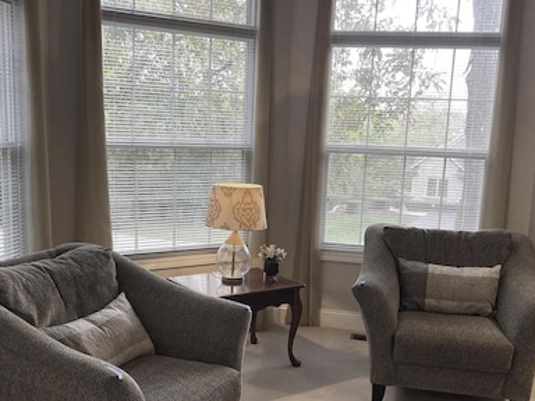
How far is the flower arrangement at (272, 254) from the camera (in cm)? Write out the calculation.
Opposite edges: (258, 253), (287, 255)
Actual span ≈ 17.2 cm
Span in pixels = √((287 - 258)² + (255 - 253)²) = 29 px
Focal length ≈ 630 px
Distance from the camera = focal length · actual span / span in pixels = 630 · 17.2 / 29 = 373.7 cm
